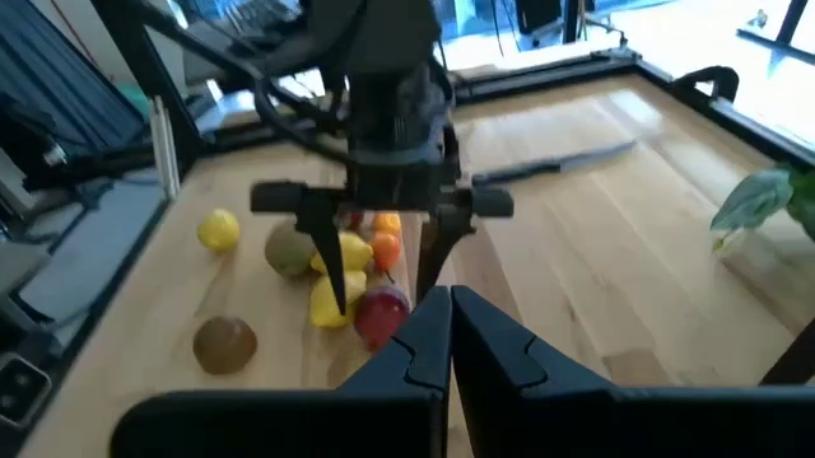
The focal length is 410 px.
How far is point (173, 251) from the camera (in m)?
0.482
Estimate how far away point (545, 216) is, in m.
0.427
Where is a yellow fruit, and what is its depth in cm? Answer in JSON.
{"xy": [324, 311], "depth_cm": 34.0}
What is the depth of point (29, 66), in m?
2.221
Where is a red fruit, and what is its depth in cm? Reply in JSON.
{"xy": [383, 307], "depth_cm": 31.6}
